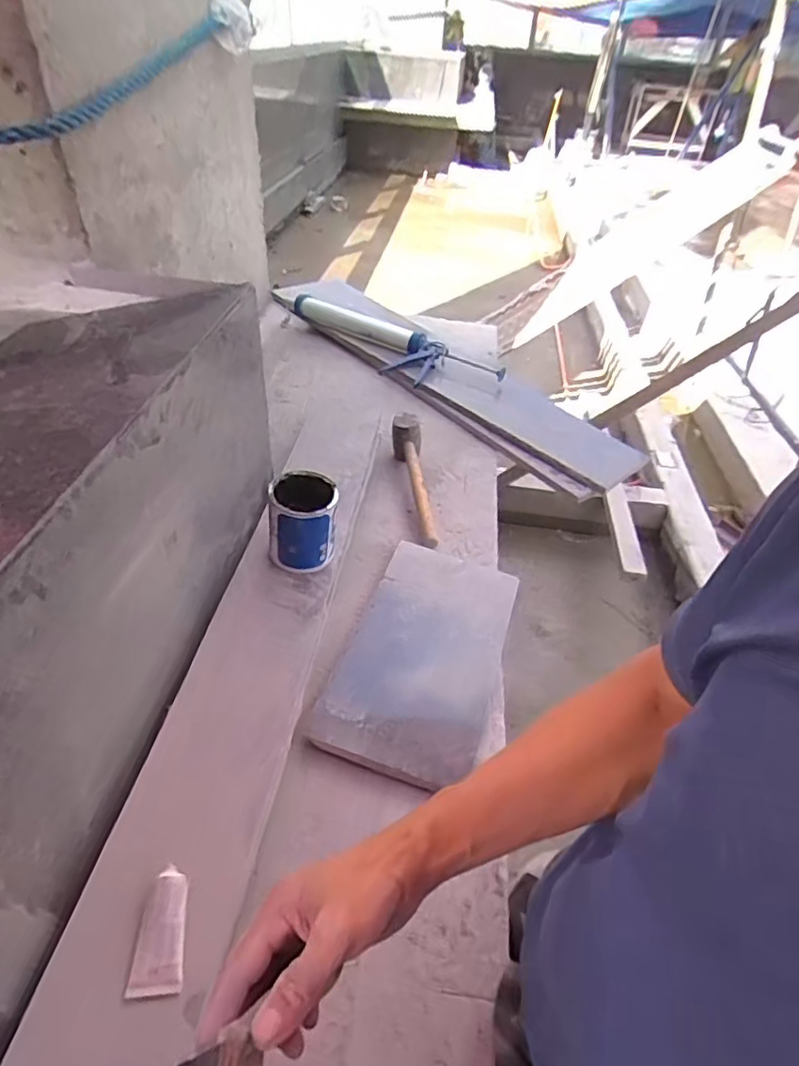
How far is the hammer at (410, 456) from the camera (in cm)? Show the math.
Edges: (402, 414), (423, 543)
Physical span across the line of sight ≈ 25.9 cm
Span in pixels = √((423 - 402)² + (543 - 414)²) = 131 px
Focal length ≈ 580 px
Depth = focal length · physical span / span in pixels = 580 · 25.9 / 131 = 114.7 cm
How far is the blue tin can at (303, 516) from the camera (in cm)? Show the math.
Edges: (302, 470), (302, 573)
Physical span across the line of sight ≈ 15.4 cm
Span in pixels = 573 - 470 = 103 px
Depth = focal length · physical span / span in pixels = 580 · 15.4 / 103 = 86.7 cm
